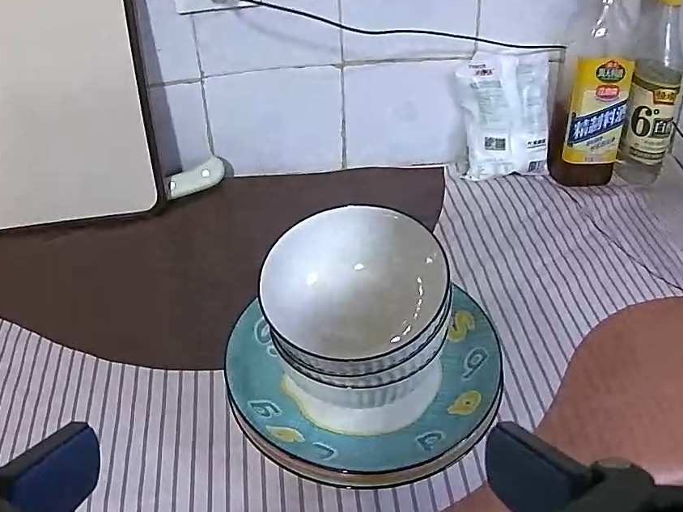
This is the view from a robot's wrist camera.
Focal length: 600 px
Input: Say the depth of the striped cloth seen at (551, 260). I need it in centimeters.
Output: about 56.0 cm
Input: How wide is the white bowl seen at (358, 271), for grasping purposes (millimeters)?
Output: about 117 mm
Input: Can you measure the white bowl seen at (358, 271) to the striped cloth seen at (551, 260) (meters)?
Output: about 0.279 m
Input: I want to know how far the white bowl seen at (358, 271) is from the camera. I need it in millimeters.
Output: about 387 mm
